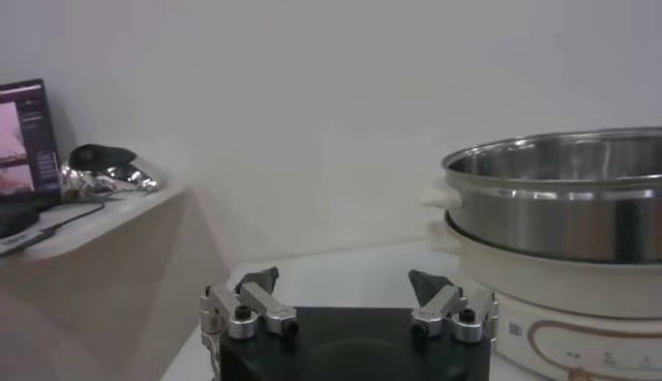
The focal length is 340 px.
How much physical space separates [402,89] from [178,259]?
1.986 feet

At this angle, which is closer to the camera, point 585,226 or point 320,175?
point 585,226

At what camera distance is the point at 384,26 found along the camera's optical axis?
0.63m

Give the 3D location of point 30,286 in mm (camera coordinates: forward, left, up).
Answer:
(810, 726, -226)

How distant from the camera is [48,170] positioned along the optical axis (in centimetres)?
68.6

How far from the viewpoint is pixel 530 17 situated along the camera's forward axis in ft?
2.01

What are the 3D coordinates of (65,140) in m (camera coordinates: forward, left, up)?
(0.709, 0.563, 0.109)

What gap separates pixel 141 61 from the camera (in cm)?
66.5

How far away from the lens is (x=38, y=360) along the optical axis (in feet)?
2.83

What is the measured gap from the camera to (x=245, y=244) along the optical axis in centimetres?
74.5

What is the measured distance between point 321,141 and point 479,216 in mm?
394

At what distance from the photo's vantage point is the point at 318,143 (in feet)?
2.25

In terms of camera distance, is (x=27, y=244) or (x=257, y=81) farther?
(x=257, y=81)

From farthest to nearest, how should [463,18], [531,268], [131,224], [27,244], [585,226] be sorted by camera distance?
[131,224], [463,18], [27,244], [531,268], [585,226]

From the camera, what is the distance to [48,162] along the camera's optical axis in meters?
0.68

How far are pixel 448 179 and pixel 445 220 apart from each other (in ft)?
0.18

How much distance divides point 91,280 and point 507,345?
2.856ft
